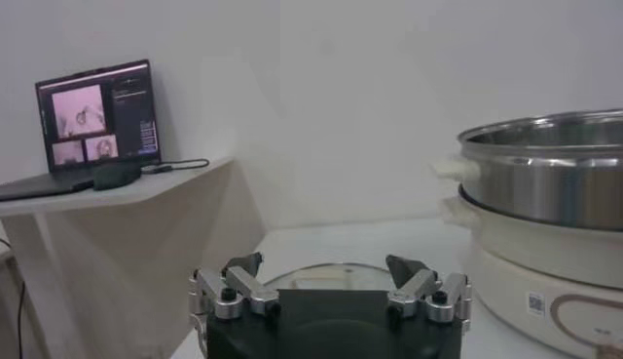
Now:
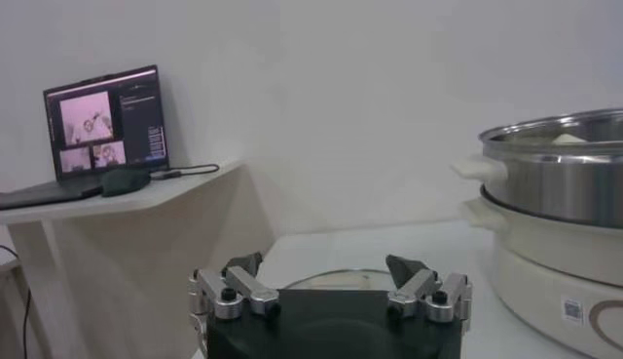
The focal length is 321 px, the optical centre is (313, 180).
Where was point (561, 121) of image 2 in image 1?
[535, 122]
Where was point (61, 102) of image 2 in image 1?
[53, 95]
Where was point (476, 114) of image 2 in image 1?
[462, 113]
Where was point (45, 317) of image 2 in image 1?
[38, 307]
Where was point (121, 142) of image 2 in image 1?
[113, 136]
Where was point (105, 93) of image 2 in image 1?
[97, 86]
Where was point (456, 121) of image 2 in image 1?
[442, 120]
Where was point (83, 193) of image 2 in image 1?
[74, 187]
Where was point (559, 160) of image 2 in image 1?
[529, 162]
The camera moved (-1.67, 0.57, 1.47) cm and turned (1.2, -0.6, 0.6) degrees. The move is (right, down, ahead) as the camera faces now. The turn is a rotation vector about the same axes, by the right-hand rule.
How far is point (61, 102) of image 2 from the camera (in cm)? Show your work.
Match in image 1: (53, 95)
Lens distortion: small
With the camera's turn undone = (53, 95) rotated by (-1.2, 0.6, -0.6) degrees = (59, 105)
Parallax in y = 105 - 102 = 3 px, too small to triangulate
Depth by eye ≈ 84.3 cm
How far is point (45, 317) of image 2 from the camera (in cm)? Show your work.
Match in image 1: (38, 307)
Lens distortion: small
With the camera's turn undone = (38, 307) rotated by (-1.2, 0.6, -0.6) degrees = (43, 317)
Parallax in x = 43 - 45 = -2 px, too small to triangulate
Depth by eye ≈ 83.3 cm
